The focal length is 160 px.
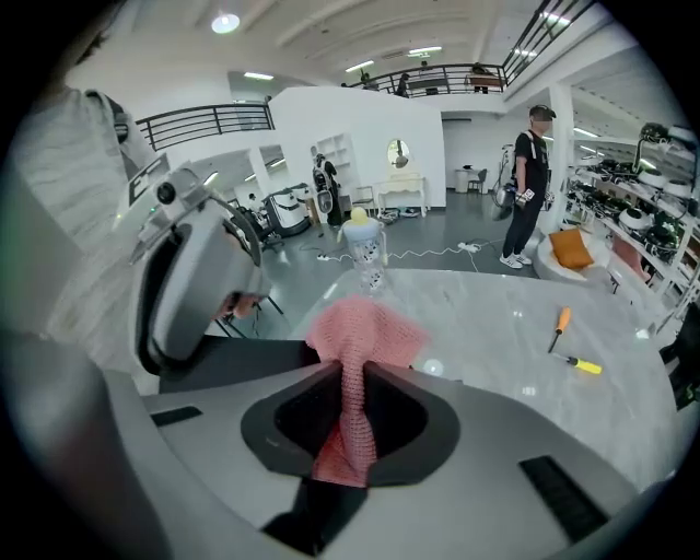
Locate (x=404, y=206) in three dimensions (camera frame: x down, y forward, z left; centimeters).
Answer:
(-159.0, 326.0, -109.1)

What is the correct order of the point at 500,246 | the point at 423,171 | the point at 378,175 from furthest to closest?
1. the point at 378,175
2. the point at 423,171
3. the point at 500,246

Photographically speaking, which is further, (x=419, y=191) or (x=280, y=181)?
(x=280, y=181)

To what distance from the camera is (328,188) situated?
9.375 ft

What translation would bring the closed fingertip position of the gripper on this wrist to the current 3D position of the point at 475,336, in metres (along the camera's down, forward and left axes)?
(0.070, 0.200, -0.277)

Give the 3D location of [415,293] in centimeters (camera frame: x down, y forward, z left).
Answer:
(3.7, 45.2, -17.7)

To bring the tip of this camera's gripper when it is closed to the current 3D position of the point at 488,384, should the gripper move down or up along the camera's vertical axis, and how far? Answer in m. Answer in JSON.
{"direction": "down", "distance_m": 0.139}

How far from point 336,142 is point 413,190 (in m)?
2.011

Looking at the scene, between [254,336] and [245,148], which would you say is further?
[245,148]

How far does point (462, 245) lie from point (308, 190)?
3.540 m

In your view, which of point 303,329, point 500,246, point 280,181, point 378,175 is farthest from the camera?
point 280,181

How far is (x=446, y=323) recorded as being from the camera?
1.161ft

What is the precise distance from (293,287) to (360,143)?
3230 millimetres

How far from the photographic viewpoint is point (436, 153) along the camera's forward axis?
2479 mm

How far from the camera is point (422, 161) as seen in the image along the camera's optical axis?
2689mm

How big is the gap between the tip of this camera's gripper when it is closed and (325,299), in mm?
421

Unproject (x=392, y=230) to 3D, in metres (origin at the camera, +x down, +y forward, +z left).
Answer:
(-0.892, 2.801, -0.691)

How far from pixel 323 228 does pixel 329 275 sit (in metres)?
1.832

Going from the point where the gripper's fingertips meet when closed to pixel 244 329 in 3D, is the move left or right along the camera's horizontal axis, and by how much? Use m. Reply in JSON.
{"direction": "left", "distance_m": 1.222}

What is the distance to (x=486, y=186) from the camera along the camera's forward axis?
3.625m

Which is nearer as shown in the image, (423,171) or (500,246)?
(500,246)

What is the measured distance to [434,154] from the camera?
2511 mm

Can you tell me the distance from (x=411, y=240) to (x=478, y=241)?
100.8 cm

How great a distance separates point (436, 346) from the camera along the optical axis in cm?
31.8

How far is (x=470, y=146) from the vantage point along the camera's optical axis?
3215 millimetres

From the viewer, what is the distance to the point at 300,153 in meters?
3.365

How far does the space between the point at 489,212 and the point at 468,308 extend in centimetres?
376.2
